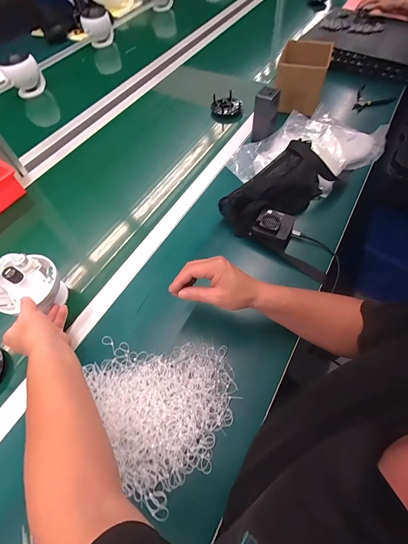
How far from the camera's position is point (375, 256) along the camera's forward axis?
104.7 centimetres

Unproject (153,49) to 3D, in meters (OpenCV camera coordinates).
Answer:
(-0.281, -1.224, 1.486)

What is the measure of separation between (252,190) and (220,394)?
1.385 ft

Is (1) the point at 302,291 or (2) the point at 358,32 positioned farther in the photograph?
(2) the point at 358,32

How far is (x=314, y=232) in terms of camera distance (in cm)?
77.4

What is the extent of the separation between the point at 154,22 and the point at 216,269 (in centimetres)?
162.1

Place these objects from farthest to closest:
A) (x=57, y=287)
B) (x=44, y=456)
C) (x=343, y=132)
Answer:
(x=343, y=132) → (x=57, y=287) → (x=44, y=456)

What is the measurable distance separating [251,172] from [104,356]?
1.823ft

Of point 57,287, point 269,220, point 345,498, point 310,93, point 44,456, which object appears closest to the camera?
point 345,498

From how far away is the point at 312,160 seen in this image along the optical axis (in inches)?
23.60

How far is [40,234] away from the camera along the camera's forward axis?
92.7 cm

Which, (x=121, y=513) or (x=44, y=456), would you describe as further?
(x=44, y=456)

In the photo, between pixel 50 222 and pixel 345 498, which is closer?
pixel 345 498

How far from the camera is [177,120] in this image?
870 mm

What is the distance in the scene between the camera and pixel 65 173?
2.794 feet

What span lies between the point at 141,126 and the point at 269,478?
92.6 centimetres

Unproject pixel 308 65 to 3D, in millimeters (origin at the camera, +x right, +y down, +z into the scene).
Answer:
(287, -564, 737)

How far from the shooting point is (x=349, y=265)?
3.685 ft

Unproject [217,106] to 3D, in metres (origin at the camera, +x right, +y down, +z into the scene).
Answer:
(0.043, -0.527, 0.858)

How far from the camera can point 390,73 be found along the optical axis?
2.970ft

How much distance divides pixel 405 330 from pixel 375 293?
38.63 inches

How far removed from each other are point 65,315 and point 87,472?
28.3cm

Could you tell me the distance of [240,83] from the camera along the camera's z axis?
904mm
